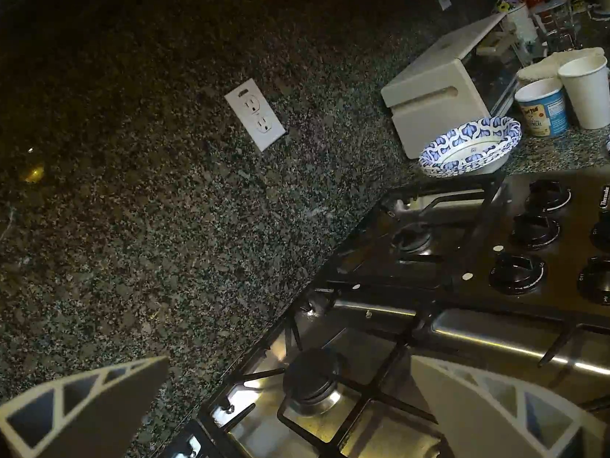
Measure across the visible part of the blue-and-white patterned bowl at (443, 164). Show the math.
Real size: about 18.2 cm
Edges: (420, 166), (520, 127)
Apparent size = sqrt((520 - 420)^2 + (166 - 127)^2) = 107 px
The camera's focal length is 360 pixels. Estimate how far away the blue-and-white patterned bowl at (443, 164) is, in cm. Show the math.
Depth = focal length * real size / apparent size = 360 * 18.2 / 107 = 61.2 cm
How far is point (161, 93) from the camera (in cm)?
52.2
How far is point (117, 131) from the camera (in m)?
0.491
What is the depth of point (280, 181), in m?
0.656
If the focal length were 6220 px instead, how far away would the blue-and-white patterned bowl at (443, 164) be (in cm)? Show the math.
Depth = focal length * real size / apparent size = 6220 * 18.2 / 107 = 1058.0 cm
